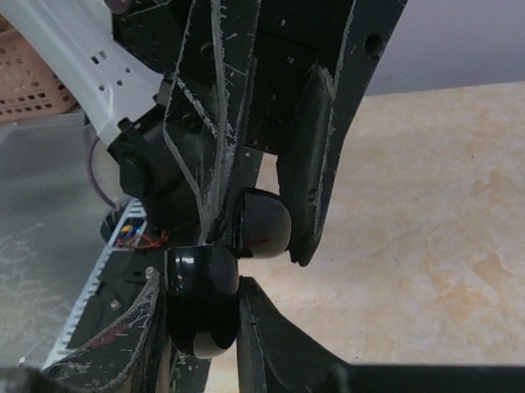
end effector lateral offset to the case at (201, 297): 2 millimeters left
